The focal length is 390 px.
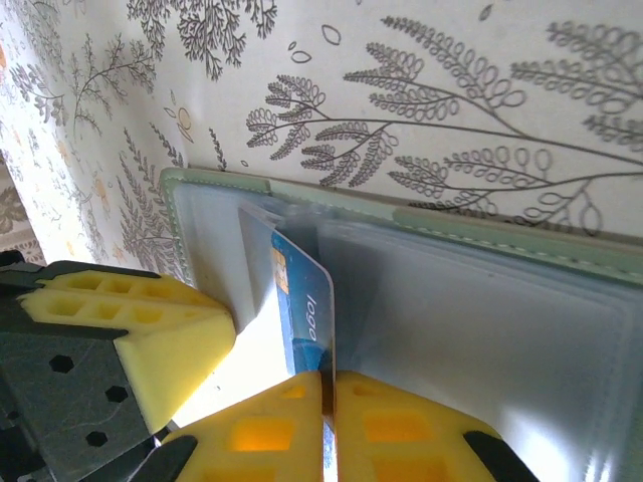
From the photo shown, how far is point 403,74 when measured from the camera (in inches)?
2.85

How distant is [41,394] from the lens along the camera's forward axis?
110 millimetres

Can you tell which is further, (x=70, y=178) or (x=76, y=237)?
(x=76, y=237)

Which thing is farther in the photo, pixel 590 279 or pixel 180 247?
pixel 180 247

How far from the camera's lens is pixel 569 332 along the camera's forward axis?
2.56 inches

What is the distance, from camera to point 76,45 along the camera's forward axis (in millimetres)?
176

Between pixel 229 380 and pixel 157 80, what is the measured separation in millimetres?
126

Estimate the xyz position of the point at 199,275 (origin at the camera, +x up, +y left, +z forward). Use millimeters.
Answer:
(-14, 50, 155)

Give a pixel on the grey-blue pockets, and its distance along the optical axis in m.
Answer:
(502, 312), 0.072 m

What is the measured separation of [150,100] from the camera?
14.5 cm

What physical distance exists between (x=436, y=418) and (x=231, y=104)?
9.5 centimetres

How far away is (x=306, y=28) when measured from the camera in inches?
3.31

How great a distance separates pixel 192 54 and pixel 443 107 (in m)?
0.08

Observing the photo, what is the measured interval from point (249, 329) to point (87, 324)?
50mm

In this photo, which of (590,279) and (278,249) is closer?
(590,279)

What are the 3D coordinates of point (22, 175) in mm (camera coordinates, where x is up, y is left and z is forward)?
(67, 308, 396)

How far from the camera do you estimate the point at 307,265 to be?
0.295ft

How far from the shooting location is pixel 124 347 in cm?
11.1
